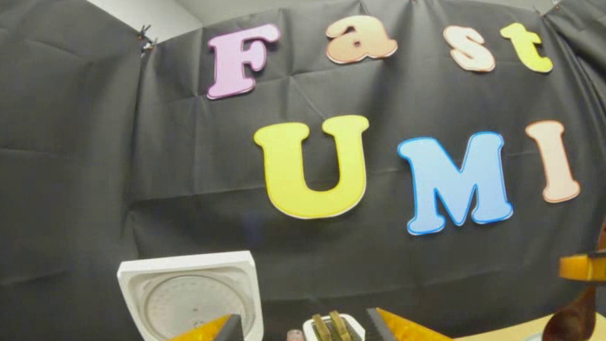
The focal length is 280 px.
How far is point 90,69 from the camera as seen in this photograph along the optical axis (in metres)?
0.774

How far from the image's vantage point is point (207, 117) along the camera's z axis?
0.986 meters

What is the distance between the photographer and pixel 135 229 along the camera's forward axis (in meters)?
0.931

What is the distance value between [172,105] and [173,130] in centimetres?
12.7

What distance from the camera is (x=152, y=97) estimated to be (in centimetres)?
103.7

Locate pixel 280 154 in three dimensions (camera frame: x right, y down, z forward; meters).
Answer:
(-0.074, -0.060, 0.910)

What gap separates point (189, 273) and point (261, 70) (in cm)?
85.3

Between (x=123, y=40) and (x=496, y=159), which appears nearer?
(x=496, y=159)

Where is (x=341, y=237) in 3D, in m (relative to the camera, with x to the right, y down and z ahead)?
(0.121, 0.238, 0.840)

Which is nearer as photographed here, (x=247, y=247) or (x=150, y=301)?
(x=150, y=301)

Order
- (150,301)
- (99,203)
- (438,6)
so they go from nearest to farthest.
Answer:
(150,301) → (99,203) → (438,6)

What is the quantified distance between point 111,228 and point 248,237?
516 millimetres

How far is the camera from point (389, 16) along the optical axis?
94.7cm

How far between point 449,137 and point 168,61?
1.204 m

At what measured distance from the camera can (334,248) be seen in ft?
2.749

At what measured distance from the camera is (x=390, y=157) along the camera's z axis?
0.856m

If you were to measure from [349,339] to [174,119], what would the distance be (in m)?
1.032

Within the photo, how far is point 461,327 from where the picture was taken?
0.703 metres

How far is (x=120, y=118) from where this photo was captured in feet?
3.087

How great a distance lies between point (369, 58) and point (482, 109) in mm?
454

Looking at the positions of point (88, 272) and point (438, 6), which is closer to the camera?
point (88, 272)

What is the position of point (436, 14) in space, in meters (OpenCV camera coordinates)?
(0.567, -0.770, 0.911)

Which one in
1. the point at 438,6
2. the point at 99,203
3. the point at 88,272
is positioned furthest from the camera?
the point at 438,6
